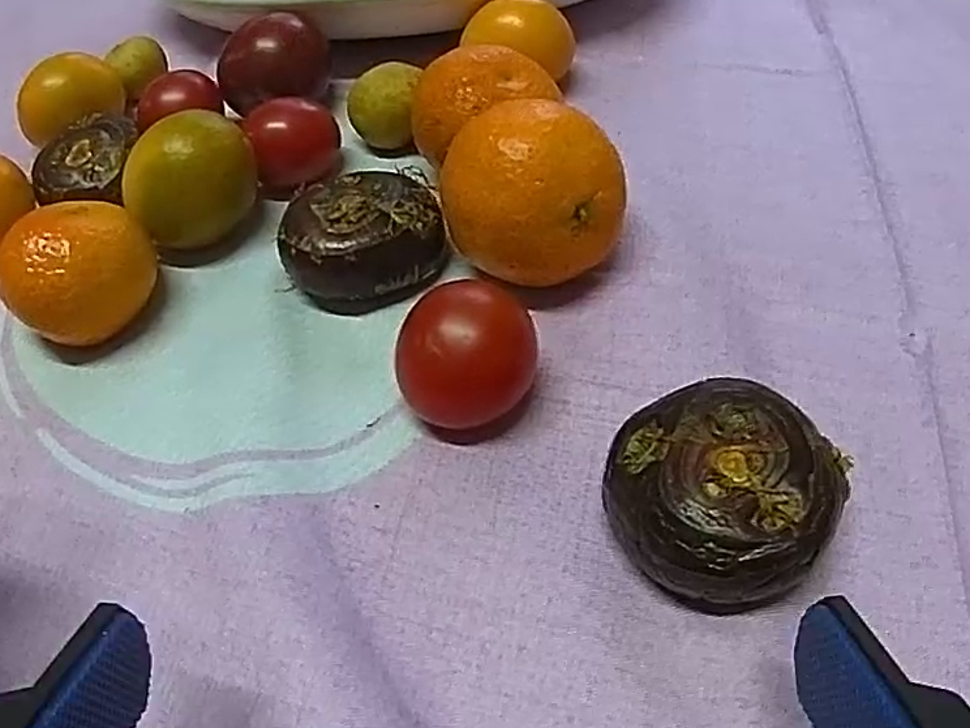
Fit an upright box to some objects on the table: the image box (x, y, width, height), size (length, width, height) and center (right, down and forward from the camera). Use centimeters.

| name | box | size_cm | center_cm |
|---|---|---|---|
| dark brown water chestnut | [602, 378, 247, 235] | [4.1, 3.8, 2.2] | [4.3, 2.6, 14.3] |
| dark red tomato | [395, 279, 142, 152] | [2.7, 2.4, 2.3] | [-0.3, 0.1, 16.7] |

